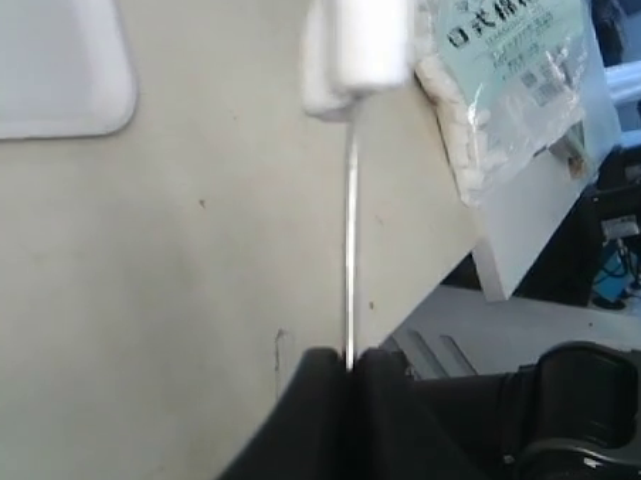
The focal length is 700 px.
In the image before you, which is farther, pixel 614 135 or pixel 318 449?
pixel 614 135

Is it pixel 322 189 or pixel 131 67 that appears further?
pixel 322 189

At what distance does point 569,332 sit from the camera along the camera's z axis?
155.3 centimetres

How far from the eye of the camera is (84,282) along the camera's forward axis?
322mm

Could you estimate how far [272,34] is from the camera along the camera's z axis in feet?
1.667

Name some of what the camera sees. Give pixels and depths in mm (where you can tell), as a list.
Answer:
- skewer (349, 230)
- tray (91, 44): 351 mm

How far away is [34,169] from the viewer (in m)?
0.312

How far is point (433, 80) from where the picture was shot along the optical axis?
70.7 cm

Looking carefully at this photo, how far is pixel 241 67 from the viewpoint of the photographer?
0.466m

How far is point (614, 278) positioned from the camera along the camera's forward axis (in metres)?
1.472

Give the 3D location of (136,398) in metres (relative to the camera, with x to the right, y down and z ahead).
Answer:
(-0.086, 0.074, 0.334)

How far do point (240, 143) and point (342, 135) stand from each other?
0.141 m

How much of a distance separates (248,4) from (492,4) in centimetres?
31.6

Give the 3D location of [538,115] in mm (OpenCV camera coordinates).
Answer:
(254, -146, 803)

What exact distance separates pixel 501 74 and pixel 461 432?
433mm

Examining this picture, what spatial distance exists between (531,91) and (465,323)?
0.949 metres

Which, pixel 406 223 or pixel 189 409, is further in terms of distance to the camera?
pixel 406 223

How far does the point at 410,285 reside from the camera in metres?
0.615
